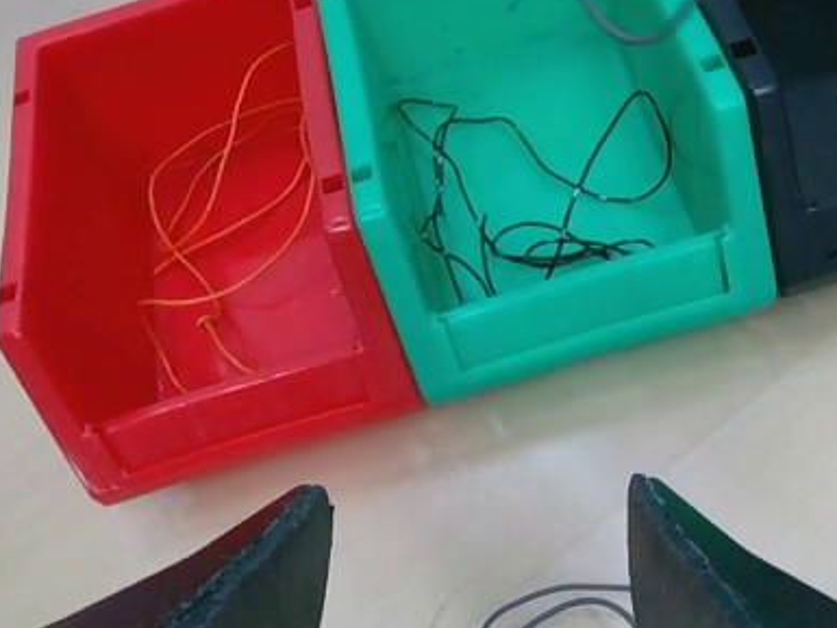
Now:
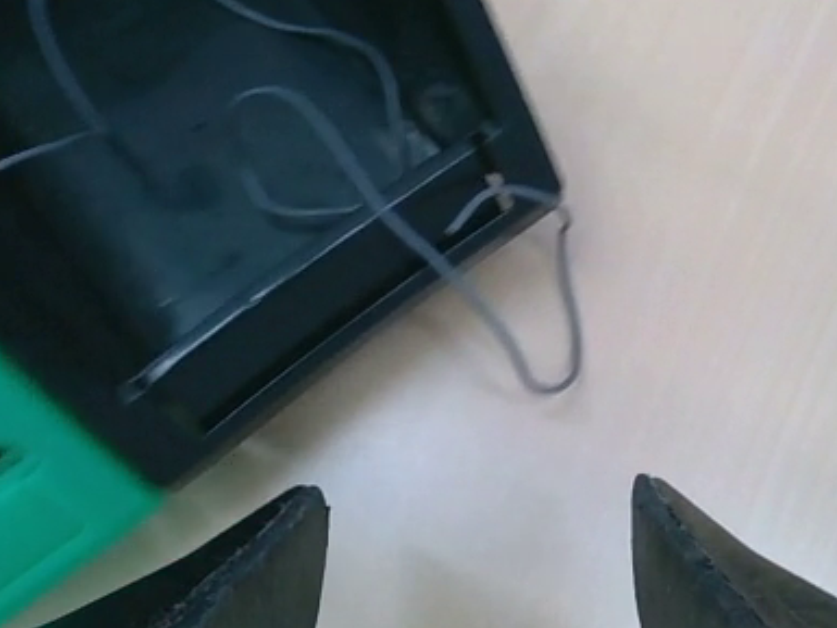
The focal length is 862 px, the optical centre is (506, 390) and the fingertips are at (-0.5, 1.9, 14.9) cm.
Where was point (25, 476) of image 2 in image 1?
[717, 238]
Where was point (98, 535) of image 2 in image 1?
[734, 301]
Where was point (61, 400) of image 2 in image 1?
[768, 192]
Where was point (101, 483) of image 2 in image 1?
[757, 263]
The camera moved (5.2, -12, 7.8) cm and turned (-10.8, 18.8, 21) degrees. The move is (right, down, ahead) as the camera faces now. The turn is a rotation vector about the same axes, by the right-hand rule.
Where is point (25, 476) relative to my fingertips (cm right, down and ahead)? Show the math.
Same point in image 1: (717, 238)
Lens distortion: small
With the camera's turn undone = (717, 238) rotated by (10.8, -18.8, -21) degrees = (337, 51)
Parallax in y = 51 - 476 = -425 px
Pixels from centre = 51 - 390 = -339 px
Depth = (focal length * move down - pixels from centre * move ahead) / parallax = (862 * (-12) - (-339) * 7.8) / (-425) = (-10344 - (-2644.2)) / (-425) = -7699.8 / (-425) = 18.1 cm
Right of the camera: about -10.3 cm
Down from the camera: about 1.8 cm
Offset = (right, down, depth) - fingertips = (-10.3, 1.8, 18.1) - (-0.5, 1.9, 14.9) = (-9.8, -0.1, 3.2) cm
Between the fingers? no
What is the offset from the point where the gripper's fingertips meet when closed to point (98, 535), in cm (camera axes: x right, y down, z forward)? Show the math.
Same point in image 1: (734, 301)
Lens distortion: small
With the camera's turn undone = (734, 301) rotated by (10.8, -18.8, -21) degrees = (377, 112)
Parallax in y = 112 - 535 = -423 px
Pixels from centre = 112 - 390 = -278 px
Depth = (focal length * move down - pixels from centre * move ahead) / parallax = (862 * (-12) - (-278) * 7.8) / (-423) = (-10344 - (-2168.4)) / (-423) = -8175.6 / (-423) = 19.3 cm
Right of the camera = (x - centre x) * depth / focal length = (98 - 506) * 19.3 / 862 = -9.1 cm
Down from the camera = (y - centre y) * depth / focal length = (535 - 390) * 19.3 / 862 = 3.2 cm
Offset = (right, down, depth) - fingertips = (-9.1, 3.2, 19.3) - (-0.5, 1.9, 14.9) = (-8.6, 1.3, 4.4) cm
Between the fingers? no
